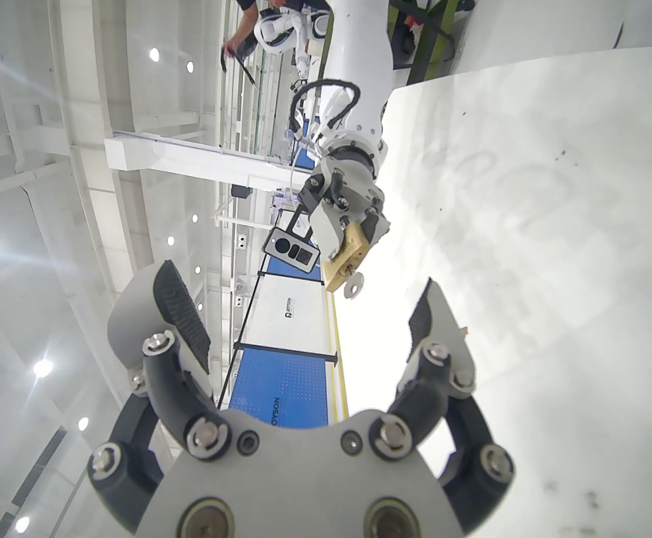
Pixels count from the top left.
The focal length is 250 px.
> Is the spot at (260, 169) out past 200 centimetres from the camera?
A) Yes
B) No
A
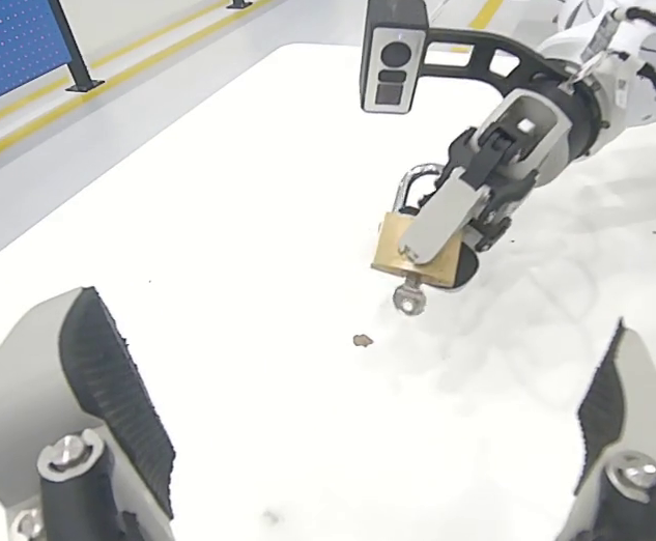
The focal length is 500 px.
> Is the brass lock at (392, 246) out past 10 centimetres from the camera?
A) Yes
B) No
A
